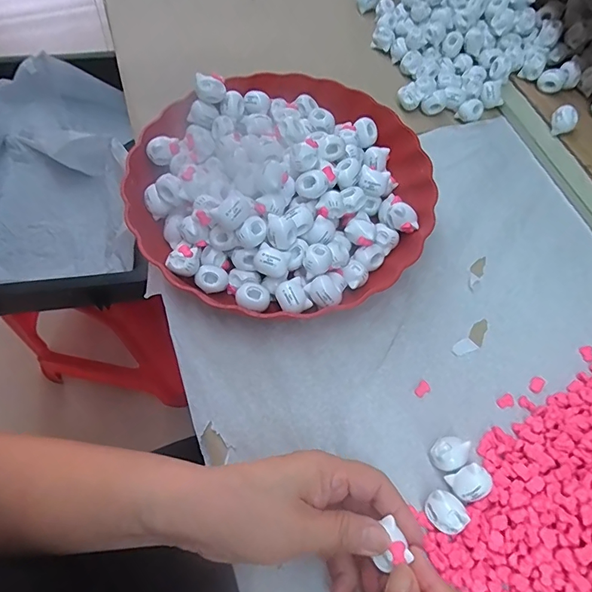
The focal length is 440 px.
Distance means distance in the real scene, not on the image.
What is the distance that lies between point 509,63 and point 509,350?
0.311 m

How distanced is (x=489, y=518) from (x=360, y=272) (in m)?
0.188

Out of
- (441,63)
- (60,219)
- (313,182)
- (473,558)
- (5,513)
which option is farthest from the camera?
(60,219)

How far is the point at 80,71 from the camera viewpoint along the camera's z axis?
29.97 inches

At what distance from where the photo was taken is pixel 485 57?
47.9cm

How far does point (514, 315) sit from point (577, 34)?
12.94 inches

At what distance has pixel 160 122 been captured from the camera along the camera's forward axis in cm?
38.7

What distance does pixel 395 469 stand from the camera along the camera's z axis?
304 mm

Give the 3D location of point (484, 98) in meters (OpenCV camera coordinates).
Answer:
(0.196, -0.206, 0.461)

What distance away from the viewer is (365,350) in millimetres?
341

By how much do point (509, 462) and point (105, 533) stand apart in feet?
0.835

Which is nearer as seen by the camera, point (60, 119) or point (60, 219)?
point (60, 219)

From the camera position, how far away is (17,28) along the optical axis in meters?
2.120

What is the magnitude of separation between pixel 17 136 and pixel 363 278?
0.707 metres

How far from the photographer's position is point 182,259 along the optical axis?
12.73 inches

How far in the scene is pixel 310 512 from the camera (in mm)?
236

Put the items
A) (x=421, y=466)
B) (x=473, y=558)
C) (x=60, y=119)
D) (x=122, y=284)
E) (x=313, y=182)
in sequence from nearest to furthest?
(x=473, y=558), (x=421, y=466), (x=313, y=182), (x=122, y=284), (x=60, y=119)

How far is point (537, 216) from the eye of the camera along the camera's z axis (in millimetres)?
407

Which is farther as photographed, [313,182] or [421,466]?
[313,182]

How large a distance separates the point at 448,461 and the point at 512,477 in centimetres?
4.4

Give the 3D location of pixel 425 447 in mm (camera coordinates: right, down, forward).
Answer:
(91, 107, 311)

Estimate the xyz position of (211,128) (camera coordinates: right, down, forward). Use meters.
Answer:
(-0.076, -0.150, 0.396)

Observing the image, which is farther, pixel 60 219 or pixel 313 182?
pixel 60 219
